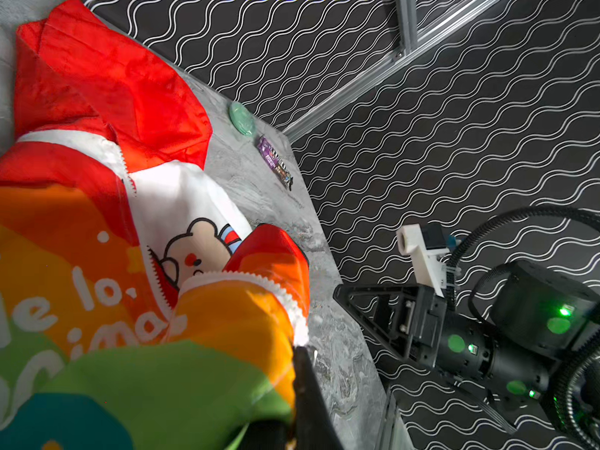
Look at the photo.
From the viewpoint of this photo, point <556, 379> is 23.8 cm away.
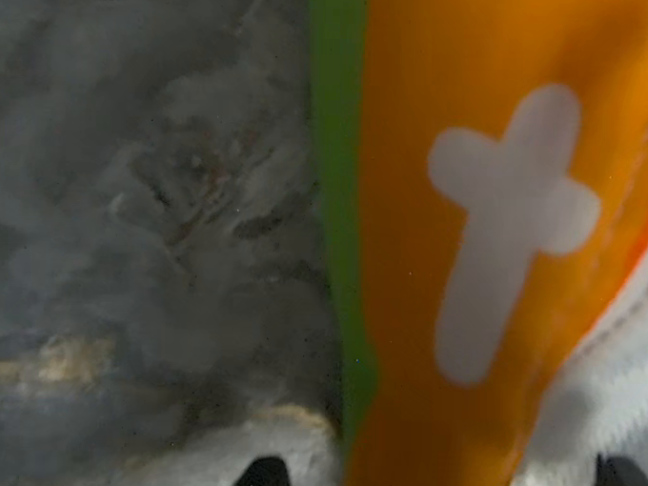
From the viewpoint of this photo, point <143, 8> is 9.6 cm away.
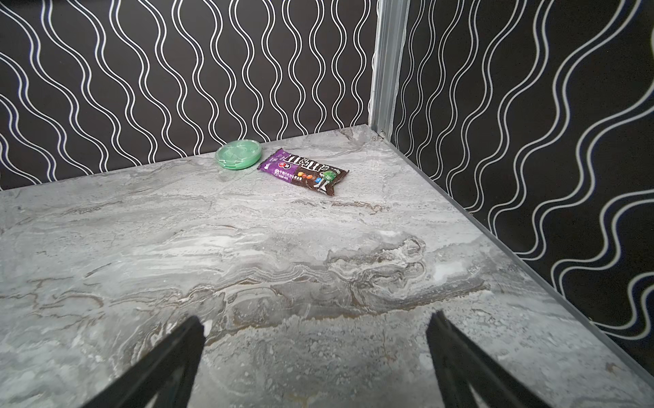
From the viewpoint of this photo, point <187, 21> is 34.4 cm away.
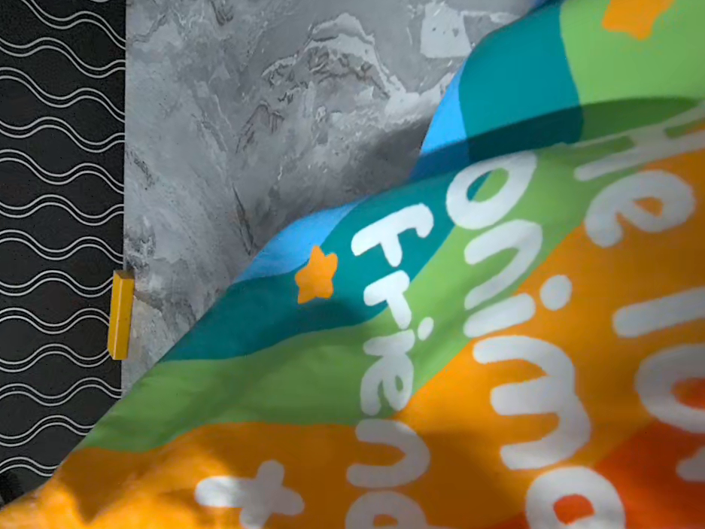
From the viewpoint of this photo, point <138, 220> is 53.9 cm away.
